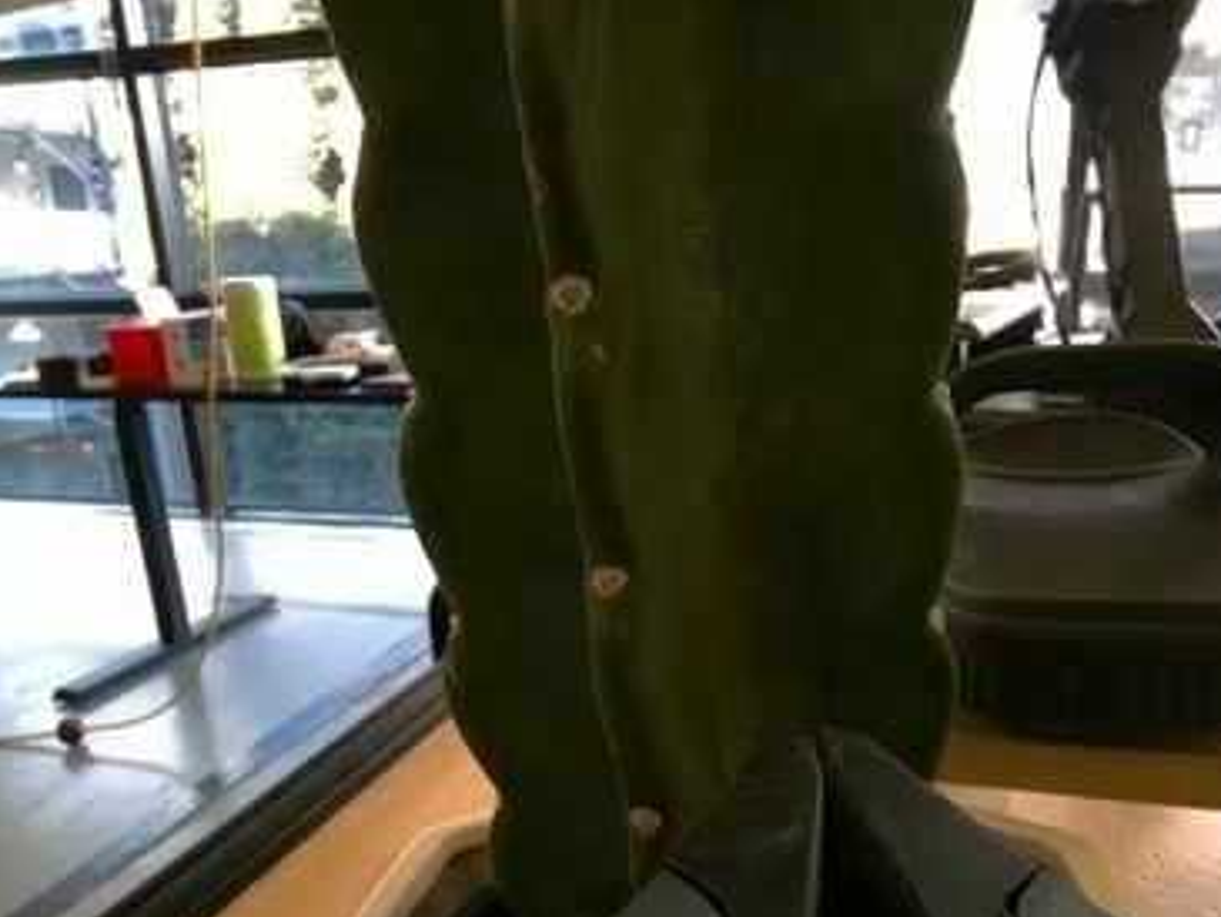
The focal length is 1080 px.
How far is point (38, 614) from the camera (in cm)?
336.8
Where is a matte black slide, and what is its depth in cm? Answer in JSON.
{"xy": [1132, 617], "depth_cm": 21.2}
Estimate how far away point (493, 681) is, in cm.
13.3
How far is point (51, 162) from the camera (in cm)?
392.3
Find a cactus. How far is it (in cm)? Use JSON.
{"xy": [677, 466], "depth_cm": 10.7}
